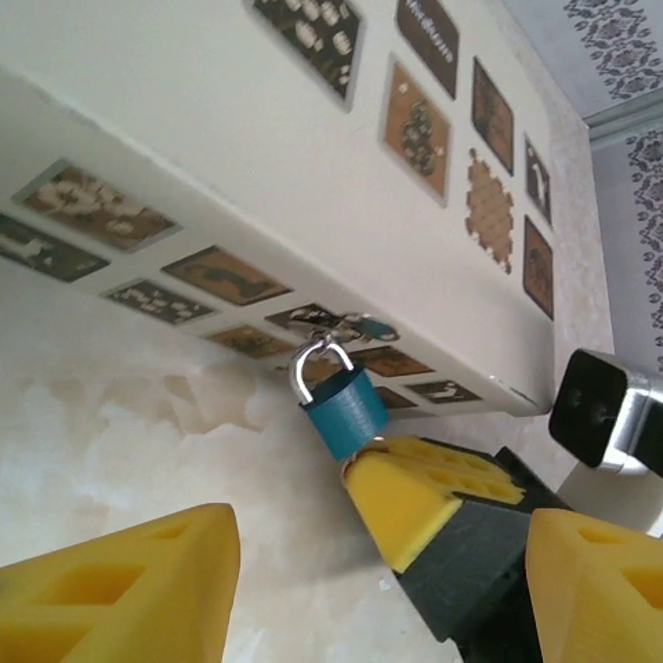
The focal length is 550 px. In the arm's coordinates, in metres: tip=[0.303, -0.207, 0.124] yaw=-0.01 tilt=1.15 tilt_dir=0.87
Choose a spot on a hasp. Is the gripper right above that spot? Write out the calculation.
Hasp: pixel (350, 329)
Going straight down, the gripper lands at: (70, 523)
Offset right in the image ≈ 0.041 m
Offset up in the image ≈ 0.058 m
Image right, in the arm's axes = (cos(yaw), sin(yaw)) = (cos(-0.01), sin(-0.01)) = (1.000, -0.010)
Image up, in the arm's axes = (-sin(yaw), cos(yaw)) = (0.010, 1.000)
Move = offset right × image right + offset up × image up = 0.041 × (1.000, -0.010) + 0.058 × (0.010, 1.000) = (0.042, 0.058) m
Goal = tip + move = (0.303, -0.207) + (0.042, 0.058) = (0.345, -0.149) m
Distance to move = √(0.042² + 0.058²) = 0.072 m
Lined up (within 0.02 m)? 0.072 ≥ 0.02, so no
